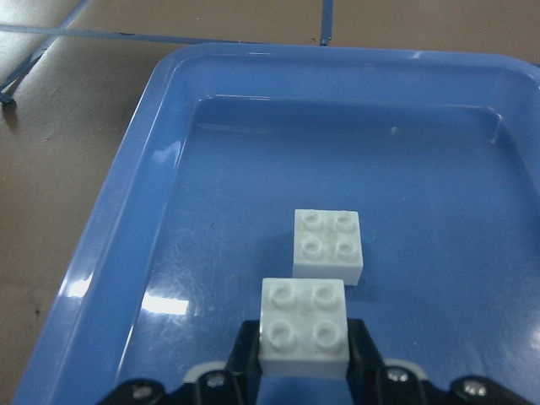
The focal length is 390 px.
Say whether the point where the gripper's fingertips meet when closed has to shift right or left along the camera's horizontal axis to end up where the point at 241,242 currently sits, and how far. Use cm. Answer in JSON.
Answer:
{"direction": "left", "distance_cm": 2.9}

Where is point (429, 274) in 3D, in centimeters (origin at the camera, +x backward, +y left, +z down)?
(-19.8, -7.9, 3.8)

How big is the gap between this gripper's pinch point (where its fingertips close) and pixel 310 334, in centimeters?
2.6

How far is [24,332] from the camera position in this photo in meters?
0.180

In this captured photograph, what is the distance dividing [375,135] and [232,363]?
0.619ft

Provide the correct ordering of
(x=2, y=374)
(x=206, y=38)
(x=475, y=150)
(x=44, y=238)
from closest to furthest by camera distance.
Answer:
(x=2, y=374) → (x=44, y=238) → (x=475, y=150) → (x=206, y=38)

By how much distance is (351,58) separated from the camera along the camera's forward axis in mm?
271

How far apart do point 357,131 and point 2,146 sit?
0.781 feet

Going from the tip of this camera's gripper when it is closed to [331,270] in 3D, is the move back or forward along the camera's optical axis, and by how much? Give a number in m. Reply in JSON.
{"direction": "forward", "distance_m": 0.021}

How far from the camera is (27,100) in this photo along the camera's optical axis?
28.9 cm

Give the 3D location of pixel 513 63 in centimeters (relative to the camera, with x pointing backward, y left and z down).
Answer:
(-26.6, -16.3, -9.3)

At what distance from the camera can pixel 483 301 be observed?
0.618 feet

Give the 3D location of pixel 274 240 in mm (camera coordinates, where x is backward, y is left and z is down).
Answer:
(-211, 0, 22)

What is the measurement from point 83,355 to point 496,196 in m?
0.230

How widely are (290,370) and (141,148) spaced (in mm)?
142

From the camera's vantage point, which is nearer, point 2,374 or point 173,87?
point 2,374

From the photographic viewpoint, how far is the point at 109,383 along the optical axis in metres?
0.164

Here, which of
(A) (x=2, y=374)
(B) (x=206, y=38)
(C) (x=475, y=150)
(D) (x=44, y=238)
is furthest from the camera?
(B) (x=206, y=38)

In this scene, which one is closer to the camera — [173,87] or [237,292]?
[237,292]

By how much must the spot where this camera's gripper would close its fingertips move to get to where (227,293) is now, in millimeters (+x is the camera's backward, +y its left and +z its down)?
(-31, 34, -14)

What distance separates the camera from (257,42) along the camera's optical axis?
1.126ft

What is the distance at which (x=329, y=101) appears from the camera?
0.287 metres

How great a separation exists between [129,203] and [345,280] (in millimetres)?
114

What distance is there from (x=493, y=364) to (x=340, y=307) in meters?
0.083

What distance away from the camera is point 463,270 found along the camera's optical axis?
0.653 ft

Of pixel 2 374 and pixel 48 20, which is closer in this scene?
pixel 2 374

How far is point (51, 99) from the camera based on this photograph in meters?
0.291
